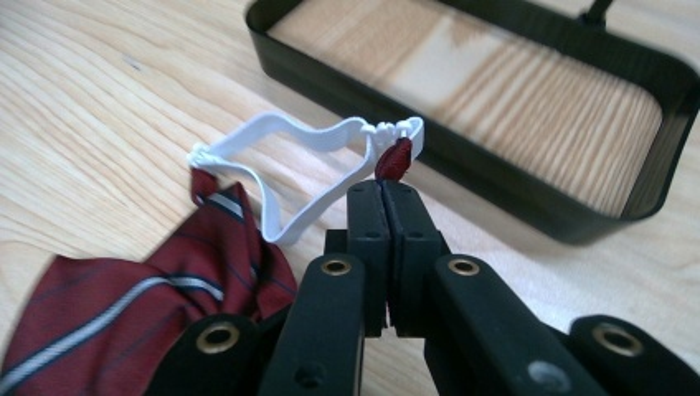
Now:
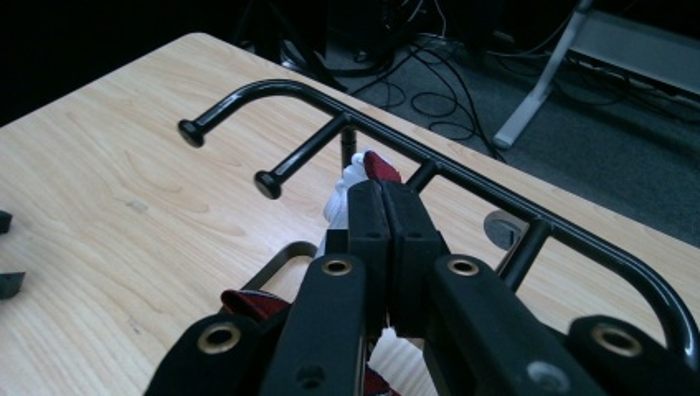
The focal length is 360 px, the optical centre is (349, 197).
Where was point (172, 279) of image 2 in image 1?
[176, 16]
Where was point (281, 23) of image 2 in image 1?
out of view
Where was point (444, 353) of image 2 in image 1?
on the gripper
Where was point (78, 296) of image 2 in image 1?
[50, 38]
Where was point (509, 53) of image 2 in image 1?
out of view
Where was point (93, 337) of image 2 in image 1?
[78, 76]
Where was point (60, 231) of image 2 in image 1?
out of view
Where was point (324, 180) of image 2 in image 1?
out of view
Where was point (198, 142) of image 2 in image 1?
out of view
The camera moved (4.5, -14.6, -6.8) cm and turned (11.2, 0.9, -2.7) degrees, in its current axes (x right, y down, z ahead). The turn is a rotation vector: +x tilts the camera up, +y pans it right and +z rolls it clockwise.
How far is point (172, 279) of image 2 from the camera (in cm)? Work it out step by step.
Same point in image 1: (176, 16)
Lens distortion: small
With the camera's turn undone = (176, 16) rotated by (-11.2, -0.9, 2.7) degrees = (189, 89)
Shift in y = 89 − 279 = -190 px
Pixels from centre = 89 − 197 = -108 px
Depth = (focal length × move down − pixels from centre × move ahead) / shift = (360 × (-14.6) − (-108) × (-6.8)) / (-190) = (-5256 − 734.4) / (-190) = -5990.4 / (-190) = 31.5 cm
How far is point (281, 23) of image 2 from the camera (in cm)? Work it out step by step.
Same point in image 1: out of view, so can't triangulate
Depth by eye ≈ 139.9 cm
